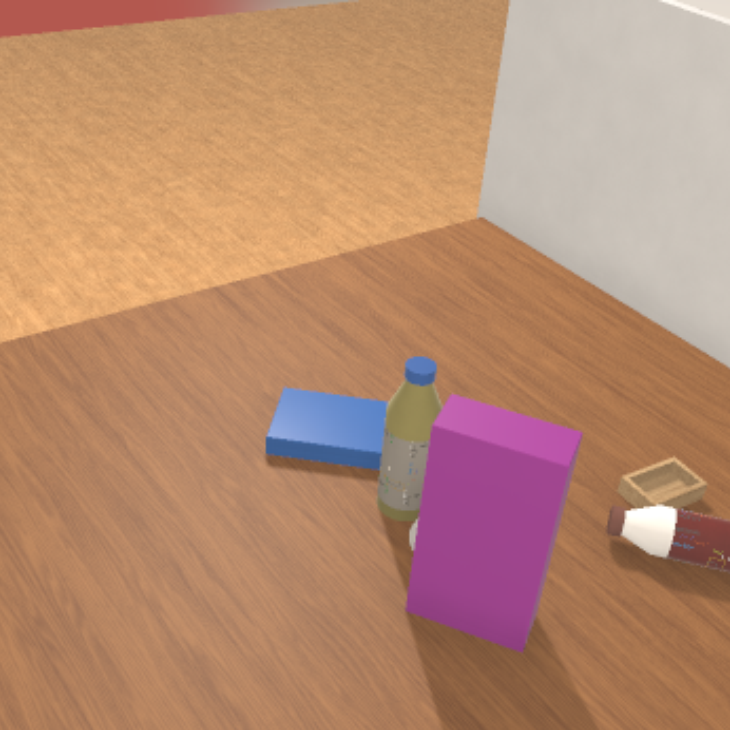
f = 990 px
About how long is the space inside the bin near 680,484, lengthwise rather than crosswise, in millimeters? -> 68
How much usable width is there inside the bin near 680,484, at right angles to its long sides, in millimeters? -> 40
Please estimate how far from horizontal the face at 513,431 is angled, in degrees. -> 0
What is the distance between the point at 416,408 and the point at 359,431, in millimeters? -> 163
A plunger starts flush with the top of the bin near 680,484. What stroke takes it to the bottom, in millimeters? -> 16
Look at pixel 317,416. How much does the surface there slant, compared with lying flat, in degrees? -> 0
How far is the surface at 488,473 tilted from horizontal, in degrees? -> 90
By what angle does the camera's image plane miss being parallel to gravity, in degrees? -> 34
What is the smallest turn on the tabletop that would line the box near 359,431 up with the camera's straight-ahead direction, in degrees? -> 85
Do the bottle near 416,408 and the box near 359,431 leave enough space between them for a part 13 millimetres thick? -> yes
